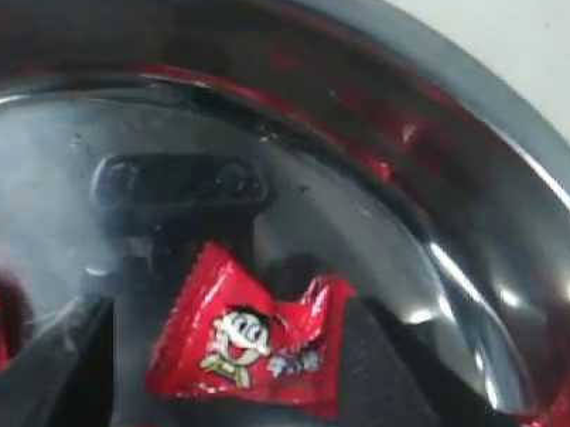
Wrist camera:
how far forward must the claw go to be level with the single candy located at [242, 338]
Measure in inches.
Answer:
0.7
